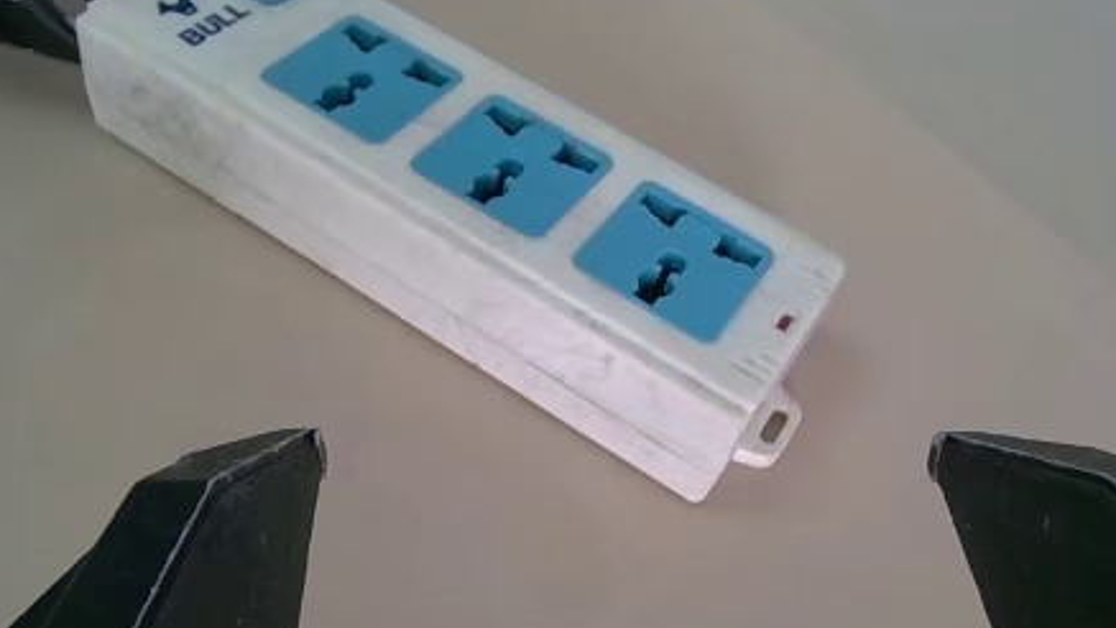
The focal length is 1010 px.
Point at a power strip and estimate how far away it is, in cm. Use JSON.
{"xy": [466, 169], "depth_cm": 23.0}
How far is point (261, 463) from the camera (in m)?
0.088
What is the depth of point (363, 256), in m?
0.236
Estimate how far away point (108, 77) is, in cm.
24.1
